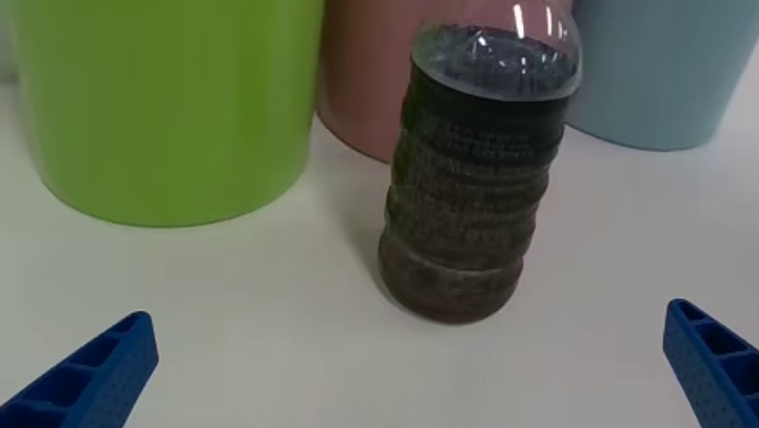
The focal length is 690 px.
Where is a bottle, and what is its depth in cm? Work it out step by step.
Location: (484, 107)
Opposite edges: (408, 84), (562, 131)
Size in pixels = sqrt((562 - 408)^2 + (131 - 84)^2) = 161 px
Physical size ≈ 6.4 cm
Distance from the camera = focal length * physical size / size in pixels = 690 * 6.4 / 161 = 27.4 cm
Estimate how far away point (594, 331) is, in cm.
32.1
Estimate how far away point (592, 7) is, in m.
0.440
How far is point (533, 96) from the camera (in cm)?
25.3
